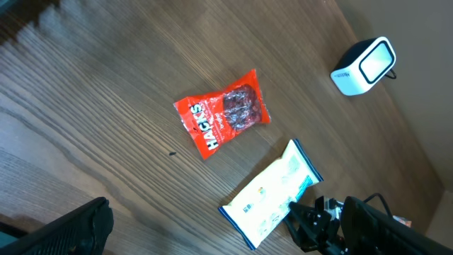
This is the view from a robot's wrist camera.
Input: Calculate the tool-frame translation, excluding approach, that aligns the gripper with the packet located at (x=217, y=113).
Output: left by 2 cm, down by 8 cm
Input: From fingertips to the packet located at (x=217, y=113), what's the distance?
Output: about 32 cm
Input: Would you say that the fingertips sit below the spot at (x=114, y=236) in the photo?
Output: no
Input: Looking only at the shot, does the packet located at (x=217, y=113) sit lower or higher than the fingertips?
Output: higher
